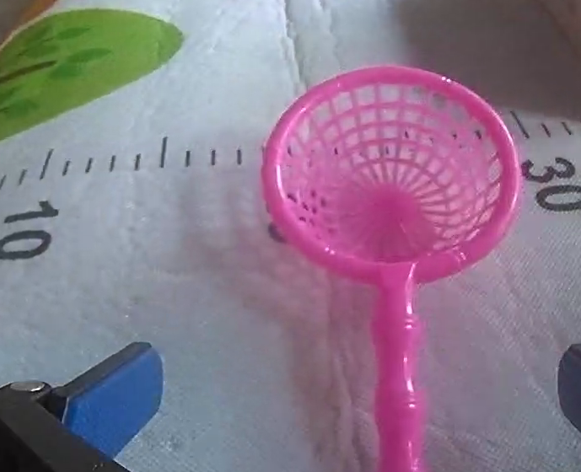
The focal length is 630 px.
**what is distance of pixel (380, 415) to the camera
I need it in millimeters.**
Maybe 158 millimeters.

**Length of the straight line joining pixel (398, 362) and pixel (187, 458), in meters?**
Roughly 0.063 meters in a straight line.

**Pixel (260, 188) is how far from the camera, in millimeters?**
It's about 238 millimeters away.

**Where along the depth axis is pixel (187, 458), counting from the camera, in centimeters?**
Roughly 16.2 centimeters.

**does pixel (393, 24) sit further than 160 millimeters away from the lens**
yes

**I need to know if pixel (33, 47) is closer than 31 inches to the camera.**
yes

